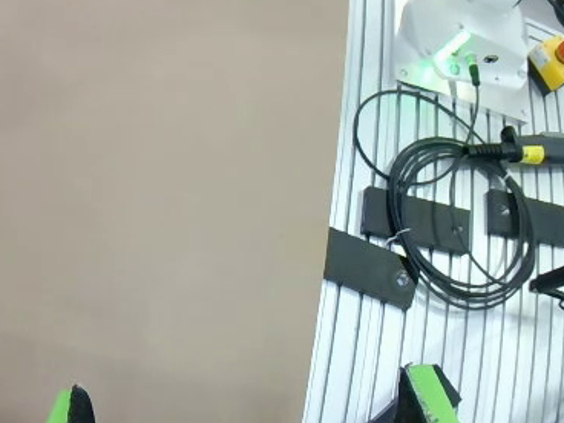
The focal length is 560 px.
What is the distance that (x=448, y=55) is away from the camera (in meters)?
0.76

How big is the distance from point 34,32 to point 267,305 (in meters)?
0.36

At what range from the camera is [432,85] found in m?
0.78

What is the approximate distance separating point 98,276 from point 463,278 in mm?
469

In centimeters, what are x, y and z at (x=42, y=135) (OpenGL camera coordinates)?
(-22.2, 7.3, -48.2)

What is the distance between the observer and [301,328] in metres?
0.49

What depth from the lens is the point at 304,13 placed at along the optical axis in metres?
0.60

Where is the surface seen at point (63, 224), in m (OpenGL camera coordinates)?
(-0.192, -0.011, -0.463)

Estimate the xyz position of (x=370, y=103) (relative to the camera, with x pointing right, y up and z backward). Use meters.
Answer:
(0.124, 0.149, -0.757)

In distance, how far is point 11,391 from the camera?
409 mm

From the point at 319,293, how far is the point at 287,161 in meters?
0.13

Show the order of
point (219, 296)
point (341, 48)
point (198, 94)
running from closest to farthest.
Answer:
point (219, 296) → point (198, 94) → point (341, 48)

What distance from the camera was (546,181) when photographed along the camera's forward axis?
784mm

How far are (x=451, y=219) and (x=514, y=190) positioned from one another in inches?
4.59

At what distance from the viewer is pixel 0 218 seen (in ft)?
1.48

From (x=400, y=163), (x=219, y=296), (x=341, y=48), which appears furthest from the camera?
(x=400, y=163)

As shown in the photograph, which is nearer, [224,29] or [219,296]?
[219,296]

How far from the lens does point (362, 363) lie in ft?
2.12

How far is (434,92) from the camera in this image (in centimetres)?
79.0

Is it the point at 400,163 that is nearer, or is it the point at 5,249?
the point at 5,249

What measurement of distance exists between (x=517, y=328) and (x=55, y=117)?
0.63 meters

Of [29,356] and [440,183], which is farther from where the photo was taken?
[440,183]

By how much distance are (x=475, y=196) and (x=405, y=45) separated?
0.25m
